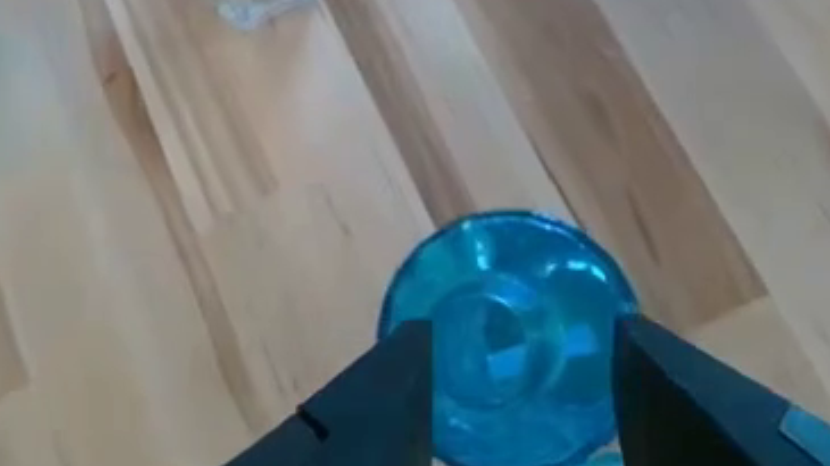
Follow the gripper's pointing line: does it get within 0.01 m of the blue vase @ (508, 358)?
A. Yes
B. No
B
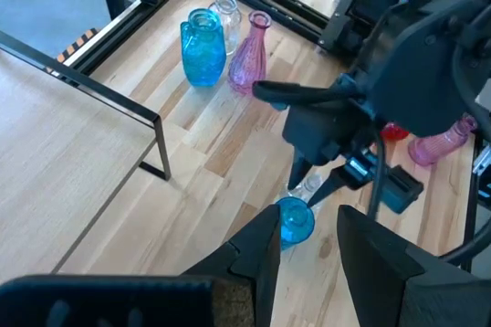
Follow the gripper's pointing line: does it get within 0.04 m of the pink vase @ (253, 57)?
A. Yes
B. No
B
